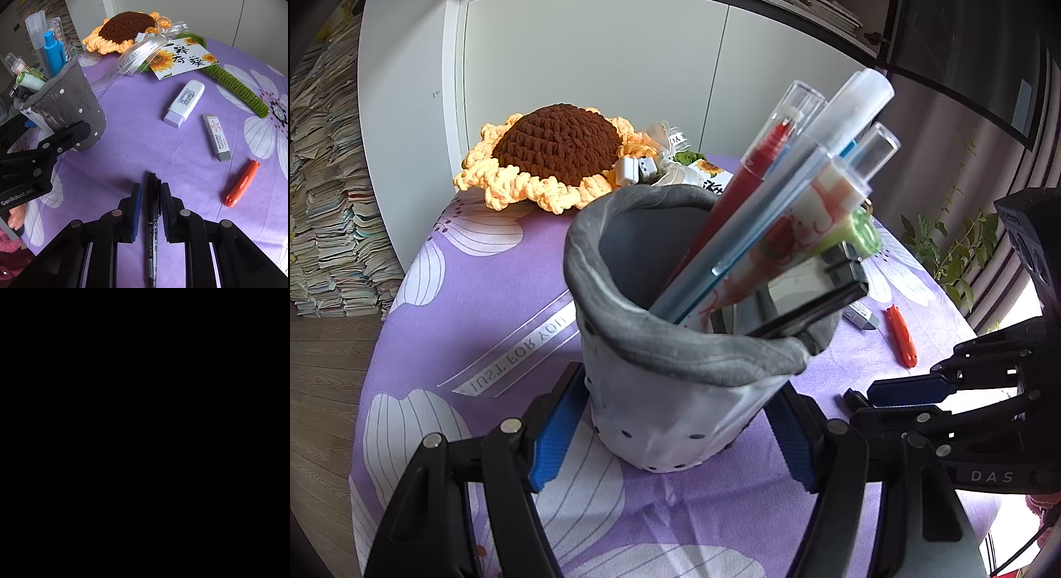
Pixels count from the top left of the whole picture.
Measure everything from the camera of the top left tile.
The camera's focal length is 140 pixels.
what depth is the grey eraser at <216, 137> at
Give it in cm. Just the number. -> 13.6
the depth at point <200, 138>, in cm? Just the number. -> 14.9
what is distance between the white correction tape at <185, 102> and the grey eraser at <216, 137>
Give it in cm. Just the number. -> 5.4
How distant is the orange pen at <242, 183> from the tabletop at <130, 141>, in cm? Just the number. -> 13.2
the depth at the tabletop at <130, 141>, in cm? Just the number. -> 15.6
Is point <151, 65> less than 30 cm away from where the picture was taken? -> yes
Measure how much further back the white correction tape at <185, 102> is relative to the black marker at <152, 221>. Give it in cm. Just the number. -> 4.0
